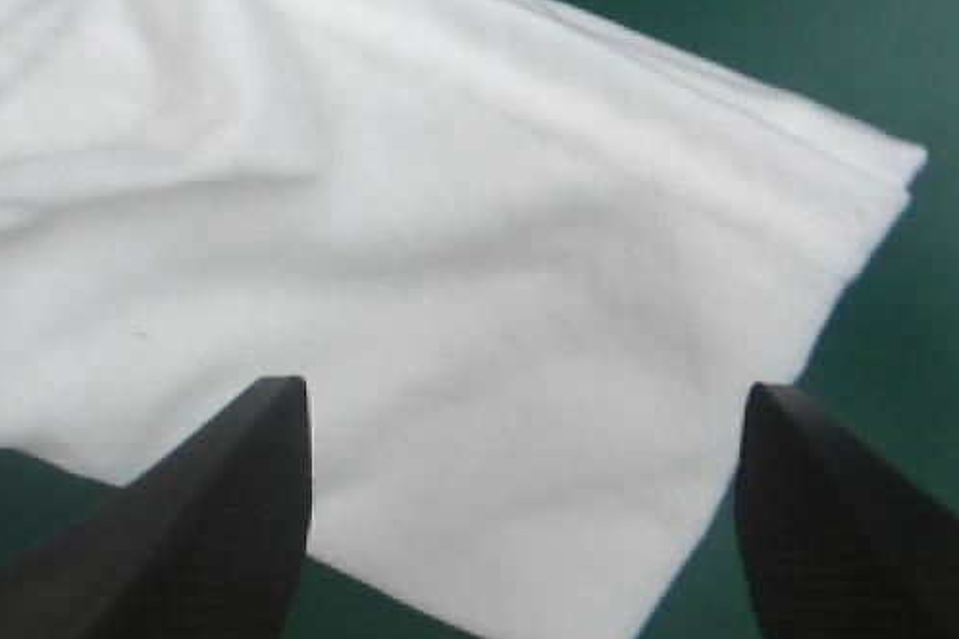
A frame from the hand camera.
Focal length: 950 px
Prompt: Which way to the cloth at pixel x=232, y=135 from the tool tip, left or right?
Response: left

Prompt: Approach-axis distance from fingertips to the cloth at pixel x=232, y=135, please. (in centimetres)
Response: 12.5 centimetres

